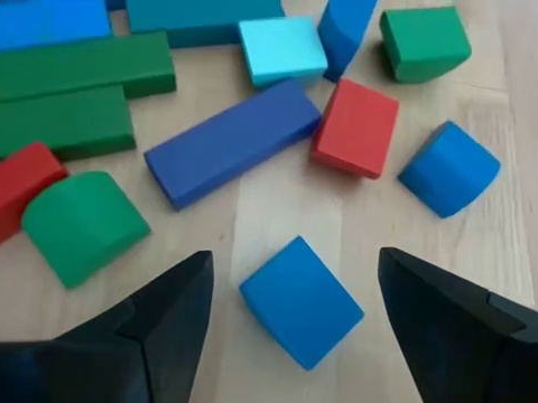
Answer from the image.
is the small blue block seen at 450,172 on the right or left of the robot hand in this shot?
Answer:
right
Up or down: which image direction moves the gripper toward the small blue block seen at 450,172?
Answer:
up
